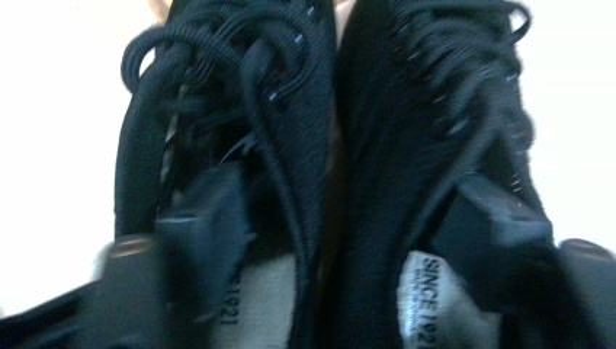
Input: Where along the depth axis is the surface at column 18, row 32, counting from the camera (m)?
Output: Approximately 0.213 metres.
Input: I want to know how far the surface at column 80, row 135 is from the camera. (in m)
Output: Approximately 0.198 metres.
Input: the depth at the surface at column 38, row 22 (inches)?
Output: Approximately 8.4 inches.
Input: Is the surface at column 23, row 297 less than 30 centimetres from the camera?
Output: Yes.
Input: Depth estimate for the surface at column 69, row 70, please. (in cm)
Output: Approximately 20.7 centimetres.
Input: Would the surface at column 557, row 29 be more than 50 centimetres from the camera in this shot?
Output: No.
